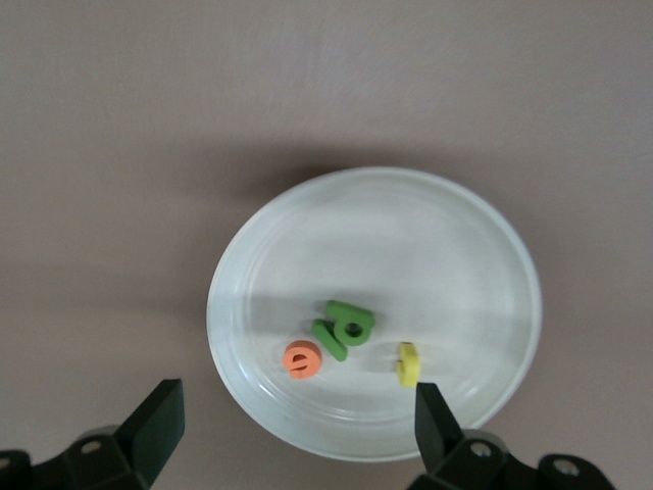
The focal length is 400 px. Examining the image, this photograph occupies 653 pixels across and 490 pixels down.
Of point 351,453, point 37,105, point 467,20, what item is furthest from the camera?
point 351,453

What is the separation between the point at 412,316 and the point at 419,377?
0.154 ft

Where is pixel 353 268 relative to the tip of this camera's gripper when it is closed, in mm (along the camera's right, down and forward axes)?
(26, -46, 83)

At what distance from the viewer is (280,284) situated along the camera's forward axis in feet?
0.823

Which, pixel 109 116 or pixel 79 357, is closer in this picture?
pixel 109 116

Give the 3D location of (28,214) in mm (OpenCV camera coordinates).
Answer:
(-190, -20, 247)

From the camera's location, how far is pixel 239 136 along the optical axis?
0.749 feet

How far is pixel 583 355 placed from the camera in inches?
10.48

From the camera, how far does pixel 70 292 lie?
10.37 inches

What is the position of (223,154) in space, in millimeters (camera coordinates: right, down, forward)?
(-62, -54, 232)

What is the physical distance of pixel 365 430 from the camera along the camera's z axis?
276mm

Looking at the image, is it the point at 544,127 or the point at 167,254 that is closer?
the point at 544,127

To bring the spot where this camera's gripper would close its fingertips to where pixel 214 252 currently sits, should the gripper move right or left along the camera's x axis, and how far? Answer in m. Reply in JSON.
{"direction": "left", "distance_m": 0.062}

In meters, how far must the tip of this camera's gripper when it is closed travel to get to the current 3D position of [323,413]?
0.127

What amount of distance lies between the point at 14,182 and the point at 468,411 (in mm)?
323

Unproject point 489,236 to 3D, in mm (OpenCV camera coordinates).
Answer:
(93, -6, 228)

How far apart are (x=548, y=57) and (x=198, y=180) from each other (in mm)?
208

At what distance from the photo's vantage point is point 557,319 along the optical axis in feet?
0.848

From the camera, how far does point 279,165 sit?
0.765ft

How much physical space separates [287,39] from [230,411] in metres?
0.252

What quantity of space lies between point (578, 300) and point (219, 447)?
0.277m

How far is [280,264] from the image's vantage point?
0.809 feet

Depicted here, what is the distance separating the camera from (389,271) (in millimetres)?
247

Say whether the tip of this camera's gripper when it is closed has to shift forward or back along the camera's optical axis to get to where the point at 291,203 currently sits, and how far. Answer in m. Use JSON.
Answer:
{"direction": "forward", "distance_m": 0.056}

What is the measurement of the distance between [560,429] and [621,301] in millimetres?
105

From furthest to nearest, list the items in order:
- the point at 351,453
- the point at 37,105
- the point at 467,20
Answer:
1. the point at 351,453
2. the point at 37,105
3. the point at 467,20

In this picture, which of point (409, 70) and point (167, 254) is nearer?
point (409, 70)
